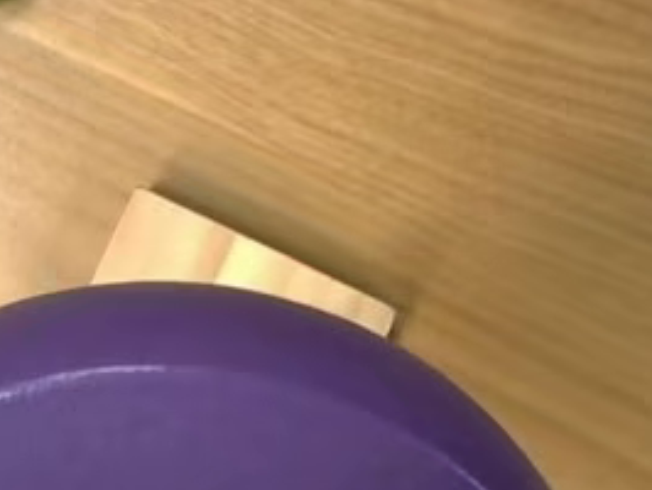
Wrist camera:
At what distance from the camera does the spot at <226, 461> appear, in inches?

about 2.5 inches

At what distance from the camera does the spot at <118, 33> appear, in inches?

about 11.2 inches

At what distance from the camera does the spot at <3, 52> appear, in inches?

about 11.1 inches

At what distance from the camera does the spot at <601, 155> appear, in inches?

about 11.9 inches

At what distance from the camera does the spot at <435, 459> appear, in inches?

about 2.6 inches

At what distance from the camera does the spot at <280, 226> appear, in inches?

about 11.5 inches

